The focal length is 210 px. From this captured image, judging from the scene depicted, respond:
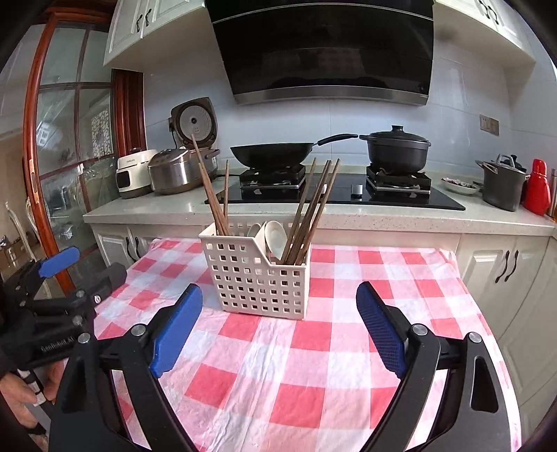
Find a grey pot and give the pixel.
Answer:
(503, 186)

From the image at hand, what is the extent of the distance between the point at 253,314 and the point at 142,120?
4.701ft

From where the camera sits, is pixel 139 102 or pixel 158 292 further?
pixel 139 102

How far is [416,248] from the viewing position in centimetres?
47.1

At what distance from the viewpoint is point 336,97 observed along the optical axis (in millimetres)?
793

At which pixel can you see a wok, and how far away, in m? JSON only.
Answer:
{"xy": [272, 155], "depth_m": 0.657}

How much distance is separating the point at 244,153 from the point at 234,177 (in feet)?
1.113

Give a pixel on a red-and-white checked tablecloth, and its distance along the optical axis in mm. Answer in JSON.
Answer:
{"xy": [313, 365], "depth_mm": 236}

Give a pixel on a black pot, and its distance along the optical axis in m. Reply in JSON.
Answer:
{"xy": [395, 150], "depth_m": 0.569}

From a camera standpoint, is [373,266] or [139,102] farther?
[139,102]

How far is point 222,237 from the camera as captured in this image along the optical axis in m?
0.270

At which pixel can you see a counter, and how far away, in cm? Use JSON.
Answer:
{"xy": [383, 217], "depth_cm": 45.0}

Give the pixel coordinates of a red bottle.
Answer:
(538, 188)

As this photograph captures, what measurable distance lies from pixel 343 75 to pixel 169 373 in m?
1.047

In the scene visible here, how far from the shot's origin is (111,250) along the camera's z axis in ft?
2.596

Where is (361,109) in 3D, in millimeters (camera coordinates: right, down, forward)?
(384, -568, 847)

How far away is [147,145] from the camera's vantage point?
45.84 inches

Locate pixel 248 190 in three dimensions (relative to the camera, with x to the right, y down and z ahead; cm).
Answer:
(-10.8, -13.5, 71.9)

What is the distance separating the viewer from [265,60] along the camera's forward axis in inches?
26.95

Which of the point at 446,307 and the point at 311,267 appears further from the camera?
the point at 311,267

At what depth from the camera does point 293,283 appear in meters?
0.282

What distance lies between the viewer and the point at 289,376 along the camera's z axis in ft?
0.734

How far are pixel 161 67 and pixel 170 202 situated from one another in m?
1.015
